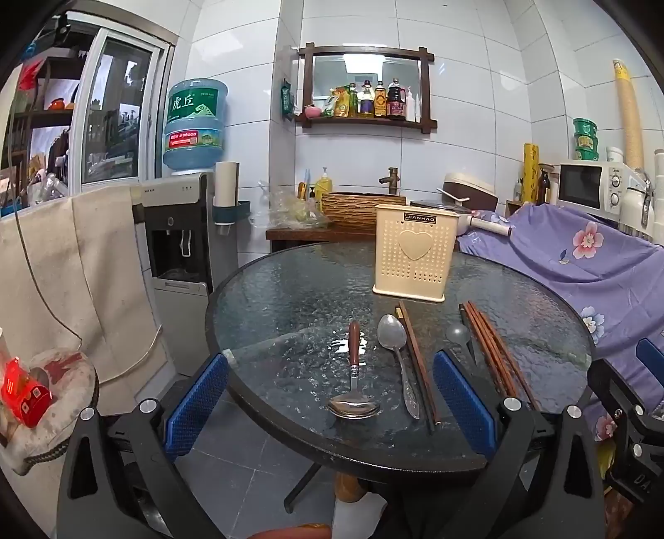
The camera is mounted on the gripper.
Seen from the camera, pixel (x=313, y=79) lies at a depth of 114.2 cm.
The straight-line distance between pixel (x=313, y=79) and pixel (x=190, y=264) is 121.1 cm.
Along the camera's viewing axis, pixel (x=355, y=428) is 19.3 cm out.
